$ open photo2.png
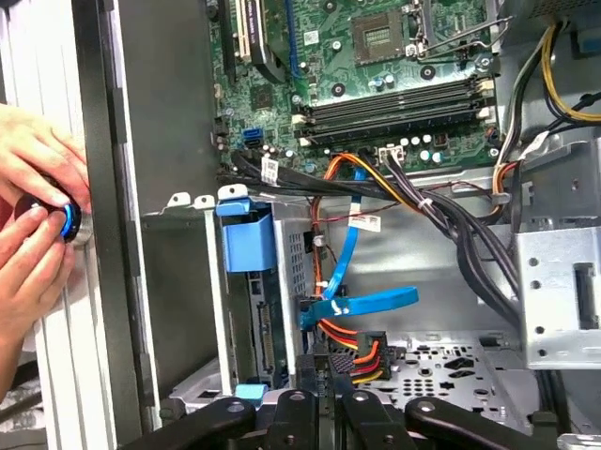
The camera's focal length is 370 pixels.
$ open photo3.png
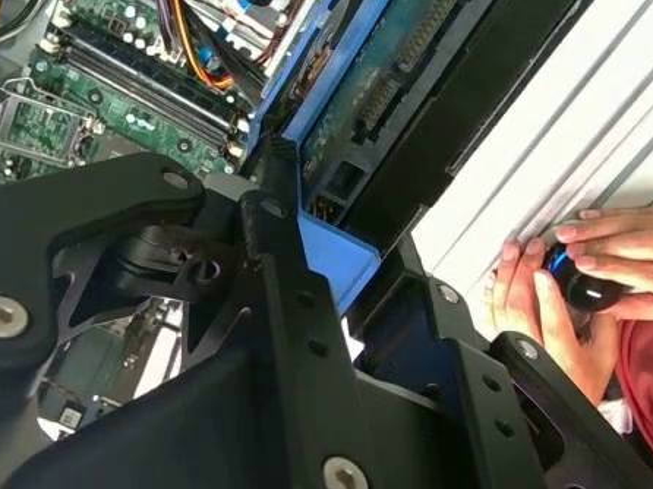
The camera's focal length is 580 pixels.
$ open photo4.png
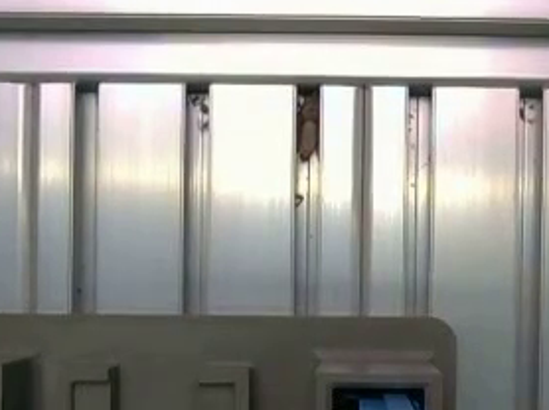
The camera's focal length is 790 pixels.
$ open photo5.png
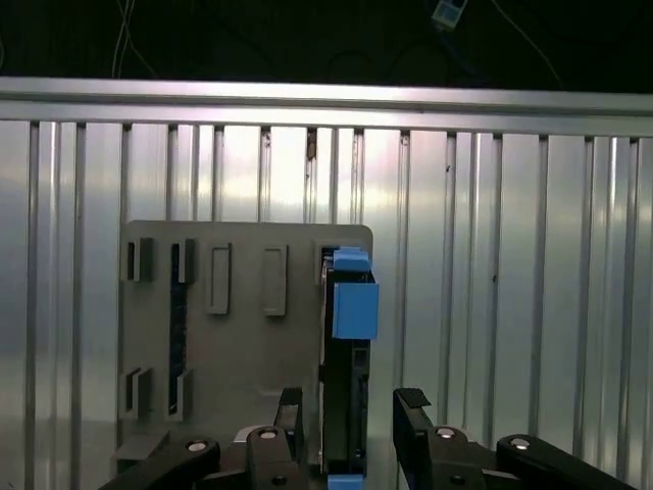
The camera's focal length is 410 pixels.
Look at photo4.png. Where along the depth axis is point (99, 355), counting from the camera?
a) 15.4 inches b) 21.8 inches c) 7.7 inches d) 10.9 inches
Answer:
d)
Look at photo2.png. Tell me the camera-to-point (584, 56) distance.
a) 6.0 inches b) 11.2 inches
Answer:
b)
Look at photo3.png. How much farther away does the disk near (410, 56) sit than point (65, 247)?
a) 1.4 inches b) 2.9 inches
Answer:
a)
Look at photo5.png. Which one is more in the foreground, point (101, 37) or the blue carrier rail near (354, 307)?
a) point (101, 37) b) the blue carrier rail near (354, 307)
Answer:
b)
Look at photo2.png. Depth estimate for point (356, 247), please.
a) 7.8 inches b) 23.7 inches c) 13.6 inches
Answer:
c)
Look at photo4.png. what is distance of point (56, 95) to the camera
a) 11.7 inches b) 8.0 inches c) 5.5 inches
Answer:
a)
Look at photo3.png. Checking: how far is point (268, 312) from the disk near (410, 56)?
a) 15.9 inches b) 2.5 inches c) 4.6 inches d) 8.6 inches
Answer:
b)
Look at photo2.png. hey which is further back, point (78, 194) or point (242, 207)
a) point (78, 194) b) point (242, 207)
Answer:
a)
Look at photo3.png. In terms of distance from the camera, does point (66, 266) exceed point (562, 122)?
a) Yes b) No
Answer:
b)
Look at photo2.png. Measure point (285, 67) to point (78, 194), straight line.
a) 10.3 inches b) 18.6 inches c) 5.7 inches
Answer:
a)
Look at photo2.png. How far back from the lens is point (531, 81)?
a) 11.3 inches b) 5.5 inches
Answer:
a)
